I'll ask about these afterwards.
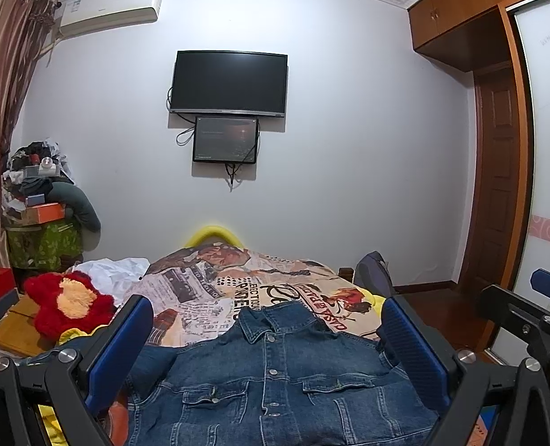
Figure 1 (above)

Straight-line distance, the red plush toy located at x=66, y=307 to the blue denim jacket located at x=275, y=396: 0.60 meters.
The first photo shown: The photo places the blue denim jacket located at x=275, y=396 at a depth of 0.41 meters.
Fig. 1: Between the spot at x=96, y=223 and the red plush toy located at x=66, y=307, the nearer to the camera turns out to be the red plush toy located at x=66, y=307.
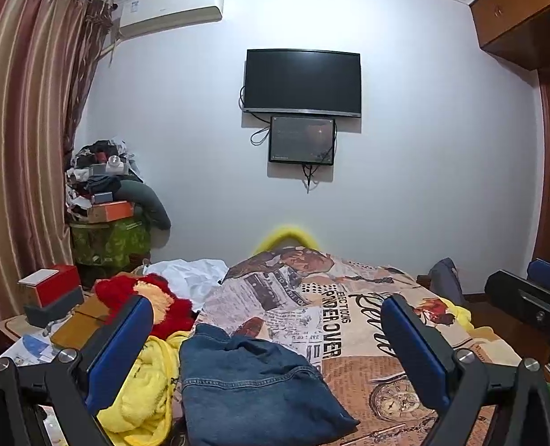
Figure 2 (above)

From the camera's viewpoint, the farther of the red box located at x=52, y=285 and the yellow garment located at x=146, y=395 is the red box.
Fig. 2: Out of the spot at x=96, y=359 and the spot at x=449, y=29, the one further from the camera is the spot at x=449, y=29.
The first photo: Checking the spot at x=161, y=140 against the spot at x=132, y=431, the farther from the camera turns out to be the spot at x=161, y=140.
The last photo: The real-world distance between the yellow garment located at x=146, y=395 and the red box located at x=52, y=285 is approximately 0.84 meters.
